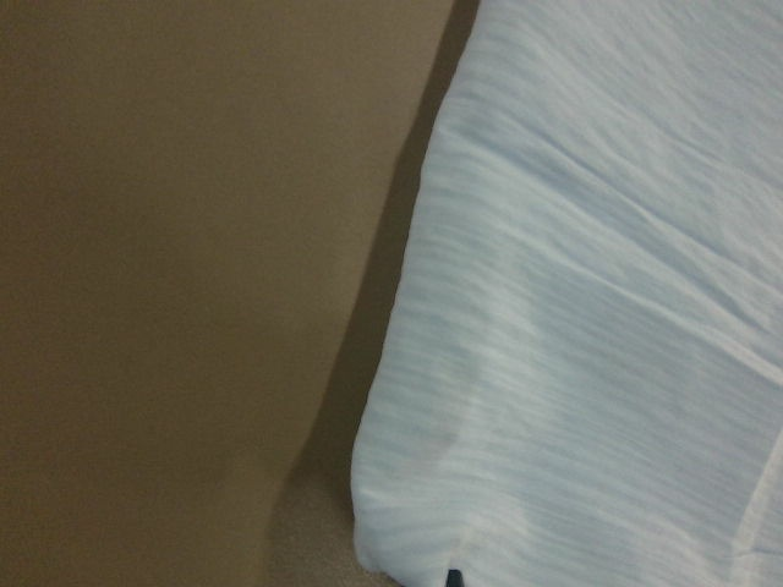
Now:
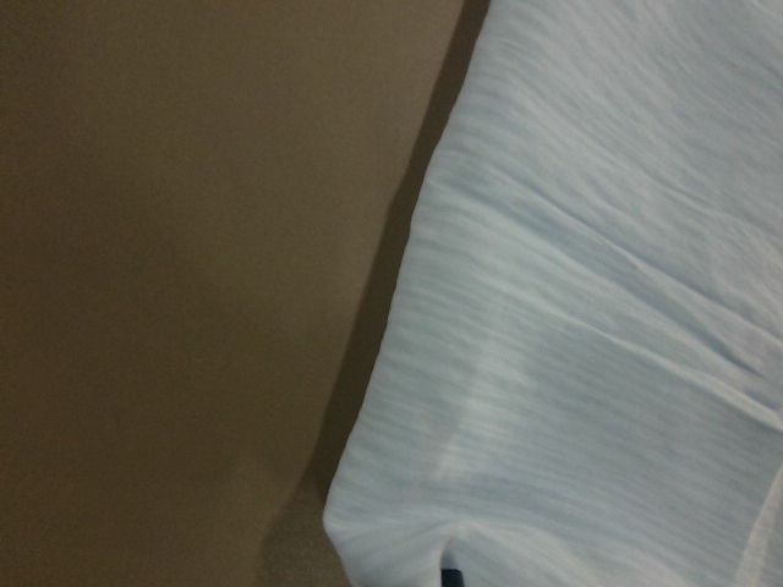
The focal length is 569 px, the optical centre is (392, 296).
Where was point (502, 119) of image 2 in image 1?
[512, 65]
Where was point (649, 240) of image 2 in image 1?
[658, 192]
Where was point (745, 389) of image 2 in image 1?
[752, 345]
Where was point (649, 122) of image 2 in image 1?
[659, 73]
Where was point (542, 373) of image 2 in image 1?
[552, 325]
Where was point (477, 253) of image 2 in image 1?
[487, 201]
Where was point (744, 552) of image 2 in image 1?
[750, 508]
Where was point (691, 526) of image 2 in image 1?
[698, 482]
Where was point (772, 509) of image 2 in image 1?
[778, 466]
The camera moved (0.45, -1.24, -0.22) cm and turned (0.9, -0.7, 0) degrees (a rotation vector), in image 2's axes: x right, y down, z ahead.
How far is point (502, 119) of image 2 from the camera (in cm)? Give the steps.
Same point in image 1: (512, 65)
Lens distortion: small
Without the rotation = (512, 65) rotated by (-0.9, 0.7, 0) degrees = (519, 75)
Disparity in y = 75 - 119 = -44 px
Pixels from centre = 75 - 296 = -221 px
Depth = (focal length · move down - pixels from centre · move ahead) / disparity = (569 · (-1.24) - (-221) · (-0.22)) / (-44) = (-705.56 - 48.62) / (-44) = -754.18 / (-44) = 17.1 cm
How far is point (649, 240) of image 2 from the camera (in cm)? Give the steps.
Same point in image 1: (658, 192)
Lens distortion: small
Without the rotation = (658, 192) rotated by (-0.9, 0.7, 0) degrees = (666, 201)
Disparity in y = 201 - 240 = -39 px
Pixels from centre = 201 - 296 = -95 px
Depth = (focal length · move down - pixels from centre · move ahead) / disparity = (569 · (-1.24) - (-95) · (-0.22)) / (-39) = (-705.56 - 20.9) / (-39) = -726.46 / (-39) = 18.6 cm
